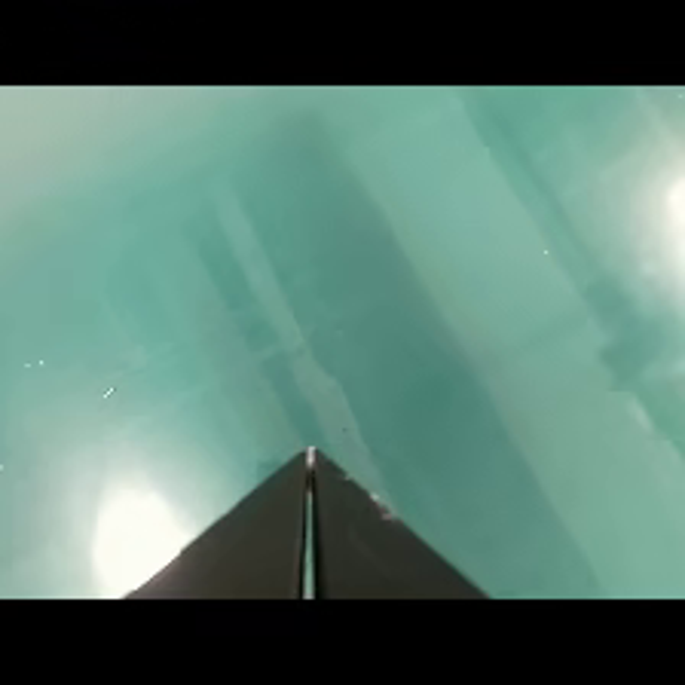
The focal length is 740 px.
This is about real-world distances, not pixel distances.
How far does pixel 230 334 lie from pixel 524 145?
0.756ft

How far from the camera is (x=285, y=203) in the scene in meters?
0.47

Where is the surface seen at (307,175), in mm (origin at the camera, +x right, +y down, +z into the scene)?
(-8, -115, 474)

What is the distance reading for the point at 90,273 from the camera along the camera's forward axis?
45.5 cm

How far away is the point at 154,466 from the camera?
43.3 centimetres

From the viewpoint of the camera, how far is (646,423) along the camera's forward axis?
451 mm

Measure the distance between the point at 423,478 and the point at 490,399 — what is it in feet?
0.21

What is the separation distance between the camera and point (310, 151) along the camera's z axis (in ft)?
1.57

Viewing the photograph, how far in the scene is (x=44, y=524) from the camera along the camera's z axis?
1.391 ft

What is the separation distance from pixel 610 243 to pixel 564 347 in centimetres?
7.7

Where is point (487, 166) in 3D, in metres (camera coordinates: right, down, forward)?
(0.110, -0.123, 0.481)

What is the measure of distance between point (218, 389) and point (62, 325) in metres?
0.10

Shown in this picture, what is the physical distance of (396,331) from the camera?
18.00 inches

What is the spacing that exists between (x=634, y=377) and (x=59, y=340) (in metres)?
0.35

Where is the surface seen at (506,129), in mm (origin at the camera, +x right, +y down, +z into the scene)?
(124, -149, 487)

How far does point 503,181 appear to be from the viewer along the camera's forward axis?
479 millimetres

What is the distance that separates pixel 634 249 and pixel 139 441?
334 mm

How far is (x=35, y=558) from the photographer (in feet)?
1.38
